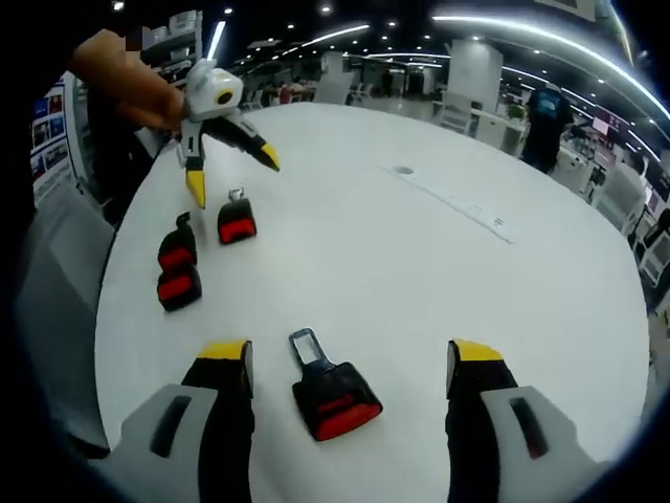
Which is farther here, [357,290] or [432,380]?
[357,290]

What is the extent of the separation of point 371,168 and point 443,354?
0.42 meters

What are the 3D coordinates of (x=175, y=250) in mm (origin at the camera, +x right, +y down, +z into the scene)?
(-196, 4, 208)

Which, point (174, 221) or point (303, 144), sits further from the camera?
point (303, 144)

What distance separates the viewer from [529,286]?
0.22 m

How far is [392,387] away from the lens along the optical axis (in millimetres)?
148

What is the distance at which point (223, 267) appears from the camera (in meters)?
0.25

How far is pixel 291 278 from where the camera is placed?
0.24 metres

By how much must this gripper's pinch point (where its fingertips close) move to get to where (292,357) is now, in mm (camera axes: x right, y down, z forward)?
(-45, 32, 43)

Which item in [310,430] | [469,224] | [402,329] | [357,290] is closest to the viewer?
[310,430]

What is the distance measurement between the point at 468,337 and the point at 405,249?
0.14 metres

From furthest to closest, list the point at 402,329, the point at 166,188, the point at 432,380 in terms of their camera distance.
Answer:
the point at 166,188 → the point at 402,329 → the point at 432,380

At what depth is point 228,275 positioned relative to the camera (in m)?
0.24

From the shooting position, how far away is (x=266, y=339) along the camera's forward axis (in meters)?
0.18

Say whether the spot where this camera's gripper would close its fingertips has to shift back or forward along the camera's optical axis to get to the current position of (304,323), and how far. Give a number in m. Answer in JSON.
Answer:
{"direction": "forward", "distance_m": 0.071}

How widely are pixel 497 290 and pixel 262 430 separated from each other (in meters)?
0.28

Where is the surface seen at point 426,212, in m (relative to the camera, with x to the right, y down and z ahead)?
(0.144, -0.060, 0.351)

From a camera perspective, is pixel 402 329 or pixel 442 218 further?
pixel 442 218

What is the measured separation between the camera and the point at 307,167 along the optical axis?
48.0 cm

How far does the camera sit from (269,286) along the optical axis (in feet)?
0.75

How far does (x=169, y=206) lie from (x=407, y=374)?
1.772 feet

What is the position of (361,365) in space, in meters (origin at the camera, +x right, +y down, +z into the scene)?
(0.017, 0.097, 0.165)

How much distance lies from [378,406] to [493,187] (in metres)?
0.52

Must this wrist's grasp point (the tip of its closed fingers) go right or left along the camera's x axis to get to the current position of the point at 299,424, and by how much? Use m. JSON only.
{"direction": "left", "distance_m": 0.035}

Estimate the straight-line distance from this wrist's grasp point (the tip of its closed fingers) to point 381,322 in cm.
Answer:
7.9

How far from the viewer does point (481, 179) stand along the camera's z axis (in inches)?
17.58

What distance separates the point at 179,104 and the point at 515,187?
743mm
